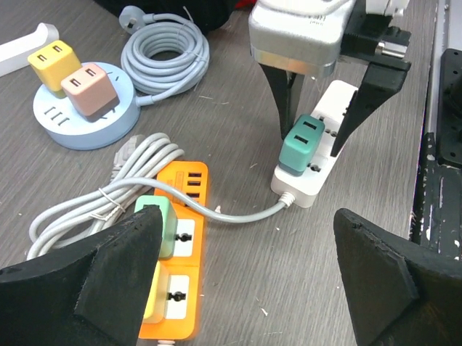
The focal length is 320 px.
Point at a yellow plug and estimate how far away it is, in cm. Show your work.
Location: (54, 62)
Edge pixels: (40, 79), (76, 56)
Size in the image = sqrt((76 - 40)^2 + (79 - 56)^2) = 43 px
Real size: about 4.2 cm
Depth = focal length * real size / size in the image = 320 * 4.2 / 43 = 31.3 cm
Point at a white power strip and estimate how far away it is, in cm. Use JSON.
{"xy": [303, 185], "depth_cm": 30.3}
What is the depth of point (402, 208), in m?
0.33
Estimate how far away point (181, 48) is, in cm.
40.5
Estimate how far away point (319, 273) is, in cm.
29.5
